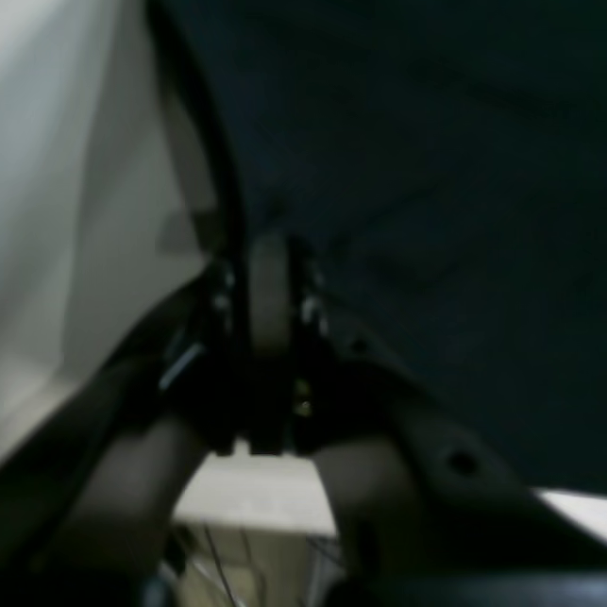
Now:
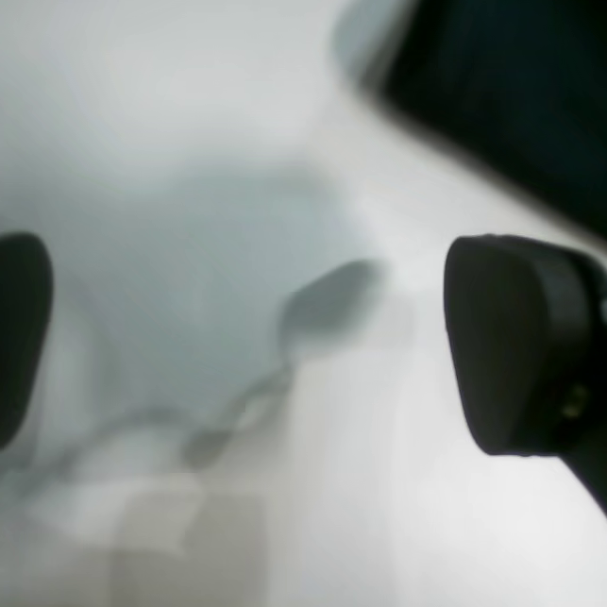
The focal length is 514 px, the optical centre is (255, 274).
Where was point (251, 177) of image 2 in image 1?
[14, 64]
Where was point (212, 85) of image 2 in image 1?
out of view
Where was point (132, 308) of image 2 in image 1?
out of view
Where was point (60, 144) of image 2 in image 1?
out of view
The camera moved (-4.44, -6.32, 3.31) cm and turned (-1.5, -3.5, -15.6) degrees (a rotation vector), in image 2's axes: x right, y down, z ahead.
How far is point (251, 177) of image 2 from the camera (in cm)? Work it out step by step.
Same point in image 1: (14, 64)
Lens distortion: small
With the camera's turn undone = (14, 64) rotated by (1.5, 3.5, 15.6) degrees = (114, 1)
Parallax in y = 1 - 177 = -176 px
Pixels from centre = 1 - 274 = -273 px
Depth = (focal length * move down - pixels from centre * move ahead) / parallax = (514 * (-6.32) - (-273) * 3.31) / (-176) = (-3248.48 - (-903.63)) / (-176) = -2344.85 / (-176) = 13.3 cm
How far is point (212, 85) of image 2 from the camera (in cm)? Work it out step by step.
Same point in image 1: out of view, so can't triangulate
Depth: about 13.1 cm
